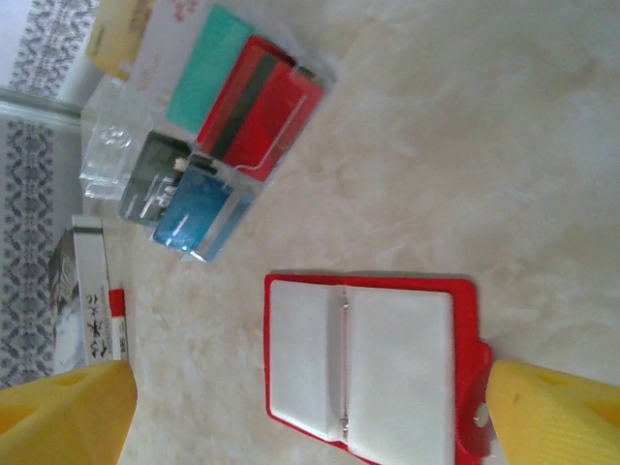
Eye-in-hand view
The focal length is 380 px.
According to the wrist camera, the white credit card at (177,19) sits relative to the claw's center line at 9 centimetres up.
